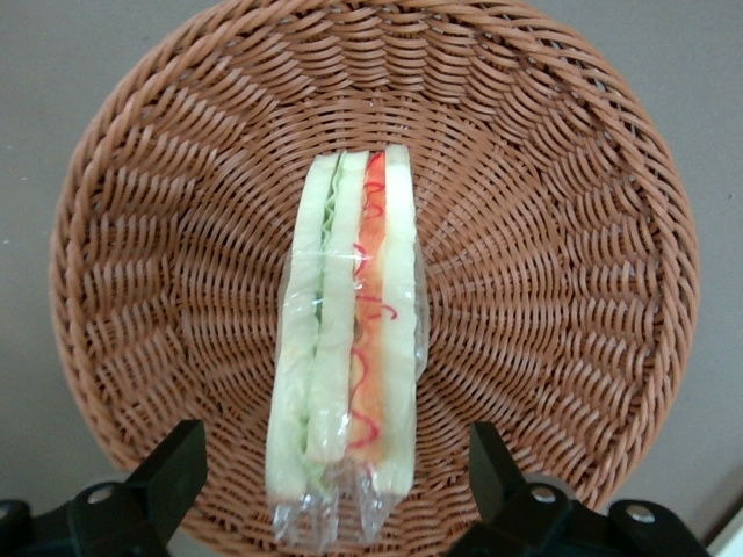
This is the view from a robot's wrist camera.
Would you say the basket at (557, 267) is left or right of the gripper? I'm going with right.
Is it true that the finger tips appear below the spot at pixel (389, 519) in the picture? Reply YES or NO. NO.
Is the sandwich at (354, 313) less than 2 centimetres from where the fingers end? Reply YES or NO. NO
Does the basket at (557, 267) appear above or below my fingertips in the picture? The basket at (557, 267) appears above the fingertips in the picture.
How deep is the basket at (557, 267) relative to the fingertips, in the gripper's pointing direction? The basket at (557, 267) is 83 millimetres ahead.
